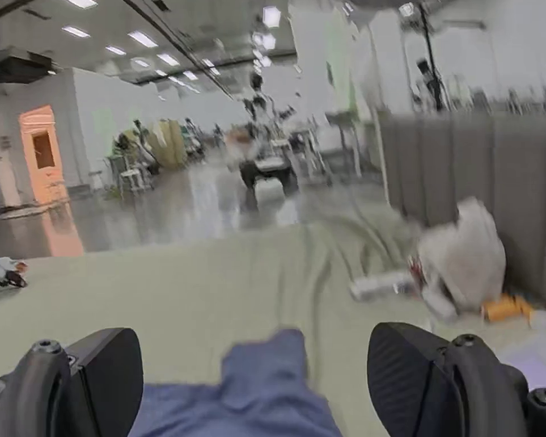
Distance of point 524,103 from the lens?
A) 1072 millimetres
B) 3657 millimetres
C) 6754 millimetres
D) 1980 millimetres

C

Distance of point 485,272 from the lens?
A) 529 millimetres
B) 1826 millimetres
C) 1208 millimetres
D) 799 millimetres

A

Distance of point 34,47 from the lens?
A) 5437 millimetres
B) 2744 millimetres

A

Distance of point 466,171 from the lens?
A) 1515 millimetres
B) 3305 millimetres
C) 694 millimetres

C

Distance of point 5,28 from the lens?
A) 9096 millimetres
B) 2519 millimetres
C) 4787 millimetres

C

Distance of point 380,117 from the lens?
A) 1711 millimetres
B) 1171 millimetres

B

